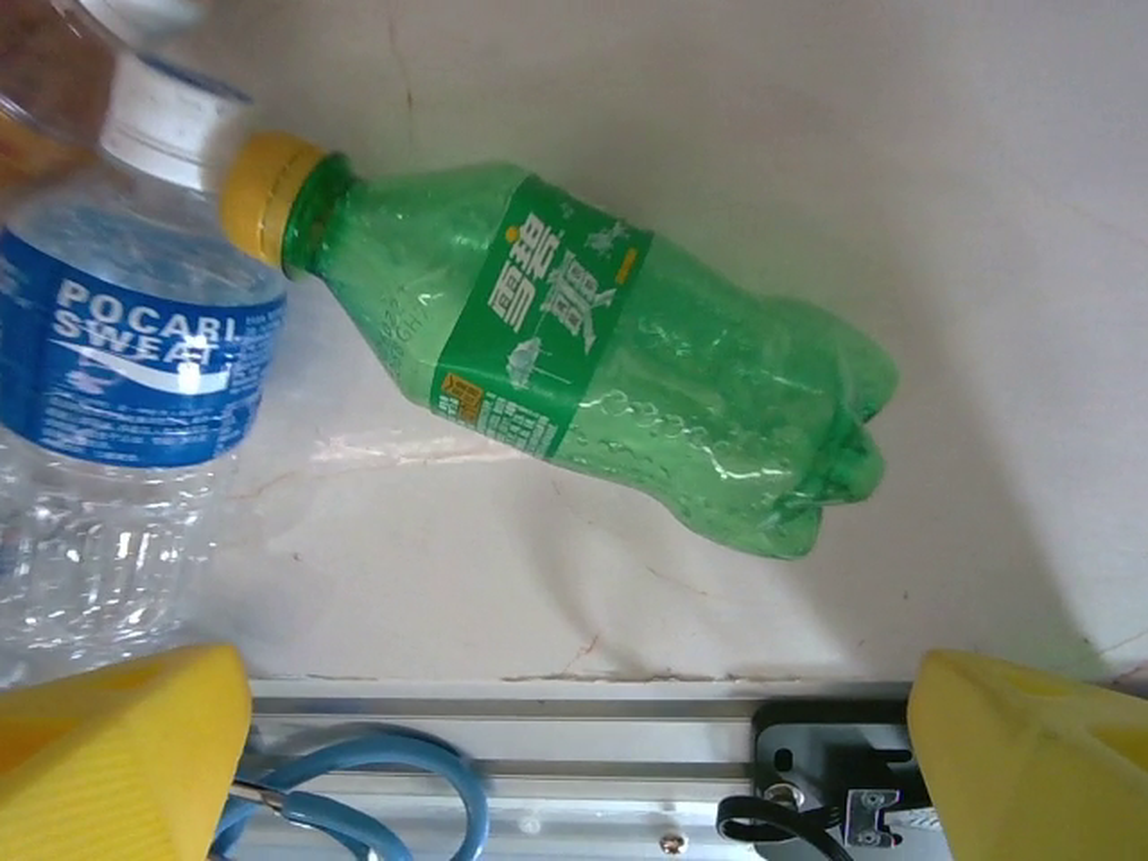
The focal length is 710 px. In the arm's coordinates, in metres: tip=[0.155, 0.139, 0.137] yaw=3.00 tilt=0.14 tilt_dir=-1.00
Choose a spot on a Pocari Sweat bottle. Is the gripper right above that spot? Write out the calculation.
Pocari Sweat bottle: at (108, 377)
Spot straight below the gripper: (608, 469)
Error right in the picture: about -0.112 m
Error up in the picture: about 0.020 m
Picture right, in the arm's axes = (cos(yaw), sin(yaw)) = (cos(3.00), sin(3.00)) = (-0.990, 0.141)
Picture up, in the arm's axes = (-sin(yaw), cos(yaw)) = (-0.141, -0.990)
Move = error right * picture right + error up * picture up = -0.112 * (-0.990, 0.141) + 0.020 * (-0.141, -0.990) = (0.108, -0.036) m
Target = tip + move = (0.155, 0.139) + (0.108, -0.036) = (0.263, 0.103) m
Length of the move = sqrt(0.108^2 + (-0.036)^2) = 0.114 m
Lined up (within 0.02 m)? 0.114 >= 0.02, so no
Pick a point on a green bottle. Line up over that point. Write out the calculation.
Green bottle: at (592, 341)
Spot straight below the gripper: (608, 469)
Error right in the picture: about -0.003 m
Error up in the picture: about 0.031 m
Picture right, in the arm's axes = (cos(yaw), sin(yaw)) = (cos(3.00), sin(3.00)) = (-0.990, 0.141)
Picture up, in the arm's axes = (-sin(yaw), cos(yaw)) = (-0.141, -0.990)
Move = error right * picture right + error up * picture up = -0.003 * (-0.990, 0.141) + 0.031 * (-0.141, -0.990) = (-0.001, -0.031) m
Target = tip + move = (0.155, 0.139) + (-0.001, -0.031) = (0.154, 0.108) m
Length of the move = sqrt((-0.001)^2 + (-0.031)^2) = 0.031 m
Lined up to begin with (within 0.02 m)? 0.031 >= 0.02, so no
